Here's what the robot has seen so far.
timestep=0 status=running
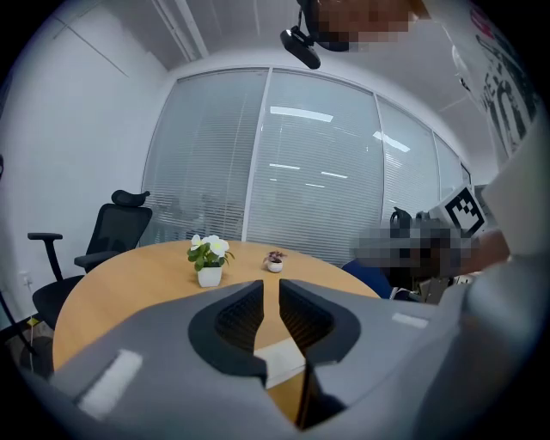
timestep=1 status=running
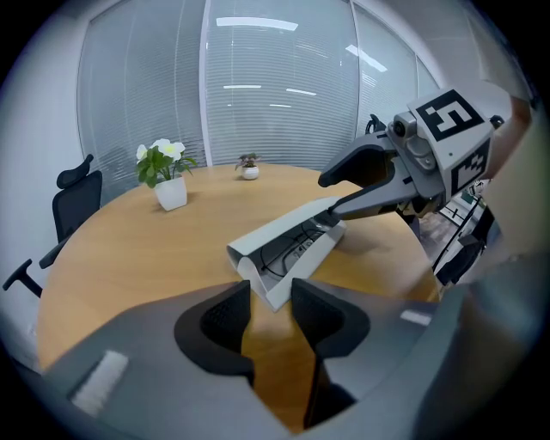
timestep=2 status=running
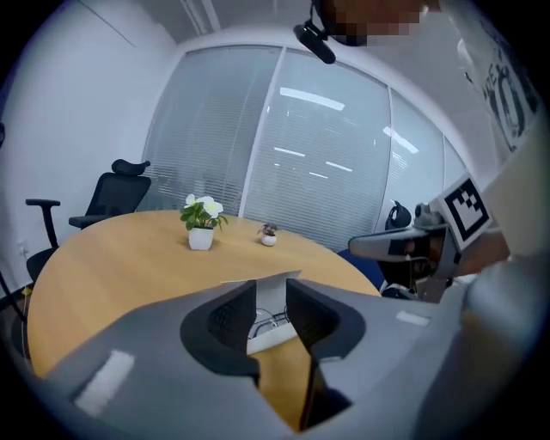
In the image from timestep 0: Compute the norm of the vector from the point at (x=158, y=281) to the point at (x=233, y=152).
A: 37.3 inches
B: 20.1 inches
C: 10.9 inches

A

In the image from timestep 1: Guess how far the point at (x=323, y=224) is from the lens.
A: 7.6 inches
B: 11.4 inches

A

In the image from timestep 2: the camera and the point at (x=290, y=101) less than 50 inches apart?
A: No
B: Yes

B

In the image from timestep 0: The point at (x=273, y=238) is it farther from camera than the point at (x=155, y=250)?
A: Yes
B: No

A

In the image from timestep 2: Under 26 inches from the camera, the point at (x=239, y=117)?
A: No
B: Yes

A

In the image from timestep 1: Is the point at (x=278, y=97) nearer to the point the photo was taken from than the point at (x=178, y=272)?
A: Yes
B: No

B

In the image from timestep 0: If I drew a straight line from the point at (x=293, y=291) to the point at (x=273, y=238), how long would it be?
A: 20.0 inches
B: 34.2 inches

B

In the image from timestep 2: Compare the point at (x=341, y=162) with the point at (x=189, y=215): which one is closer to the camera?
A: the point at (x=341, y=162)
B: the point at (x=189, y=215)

B

